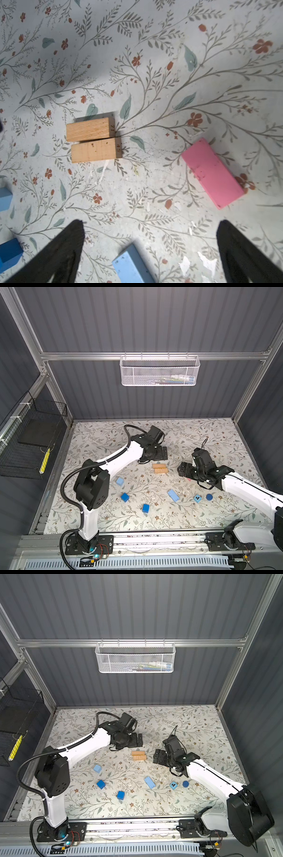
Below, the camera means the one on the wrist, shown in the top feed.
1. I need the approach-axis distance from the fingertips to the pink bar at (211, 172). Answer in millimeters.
I'd say 61 millimeters.
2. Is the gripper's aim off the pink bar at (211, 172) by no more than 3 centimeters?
No.
